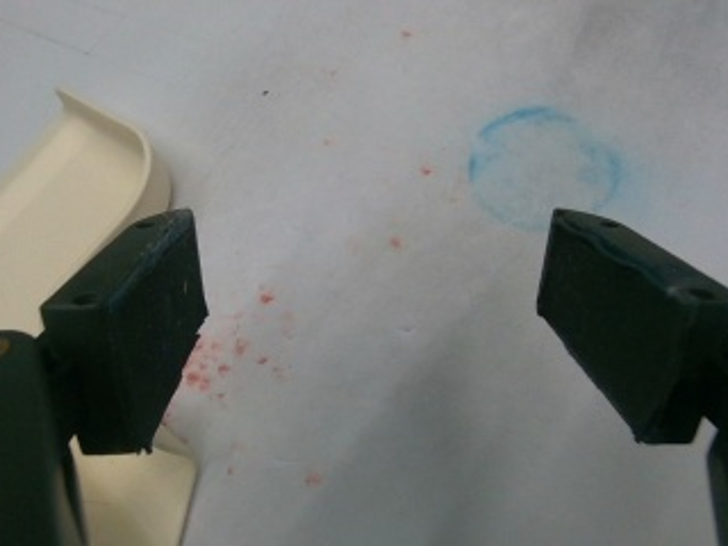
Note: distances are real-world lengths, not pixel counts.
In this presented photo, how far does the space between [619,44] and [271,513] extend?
7.49 inches

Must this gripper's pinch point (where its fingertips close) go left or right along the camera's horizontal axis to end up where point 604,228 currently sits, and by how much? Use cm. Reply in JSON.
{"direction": "right", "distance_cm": 4.4}

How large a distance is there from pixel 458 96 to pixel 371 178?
0.046 metres

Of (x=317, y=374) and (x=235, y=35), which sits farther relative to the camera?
(x=235, y=35)

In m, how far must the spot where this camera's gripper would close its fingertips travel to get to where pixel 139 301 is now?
0.048

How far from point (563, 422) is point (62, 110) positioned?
0.254 m

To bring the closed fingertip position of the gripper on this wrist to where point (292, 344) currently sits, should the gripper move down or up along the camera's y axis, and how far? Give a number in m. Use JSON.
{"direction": "down", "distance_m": 0.027}

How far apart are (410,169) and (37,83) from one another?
0.216 m

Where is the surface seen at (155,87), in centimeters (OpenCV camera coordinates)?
(-9.8, -8.7, 22.8)

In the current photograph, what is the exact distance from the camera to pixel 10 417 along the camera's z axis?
5.9cm

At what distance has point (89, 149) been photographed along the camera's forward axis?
213 millimetres

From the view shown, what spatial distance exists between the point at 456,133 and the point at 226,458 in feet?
0.426

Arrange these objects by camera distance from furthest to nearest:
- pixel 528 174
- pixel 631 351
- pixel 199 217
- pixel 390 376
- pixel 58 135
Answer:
pixel 58 135 → pixel 199 217 → pixel 528 174 → pixel 390 376 → pixel 631 351

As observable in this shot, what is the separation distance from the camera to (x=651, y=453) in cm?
11.9

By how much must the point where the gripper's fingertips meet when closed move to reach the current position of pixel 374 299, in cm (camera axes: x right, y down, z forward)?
(0.2, 1.3, 4.5)

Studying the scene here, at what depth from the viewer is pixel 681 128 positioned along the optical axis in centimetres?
15.6

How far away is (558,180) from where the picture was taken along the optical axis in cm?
15.7

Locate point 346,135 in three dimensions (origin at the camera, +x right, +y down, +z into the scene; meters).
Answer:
(-0.007, -0.052, 0.186)

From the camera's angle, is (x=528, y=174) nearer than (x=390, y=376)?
No

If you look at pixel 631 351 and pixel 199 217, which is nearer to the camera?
pixel 631 351

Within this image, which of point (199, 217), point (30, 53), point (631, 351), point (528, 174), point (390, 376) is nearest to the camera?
point (631, 351)

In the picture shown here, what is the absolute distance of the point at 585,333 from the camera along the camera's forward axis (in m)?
0.094

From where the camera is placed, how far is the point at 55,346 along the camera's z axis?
0.073m

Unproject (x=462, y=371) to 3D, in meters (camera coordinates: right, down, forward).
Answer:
(0.027, 0.027, 0.137)

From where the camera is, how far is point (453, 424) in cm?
13.1

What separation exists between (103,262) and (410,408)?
86 mm

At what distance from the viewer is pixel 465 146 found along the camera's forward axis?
17.1cm
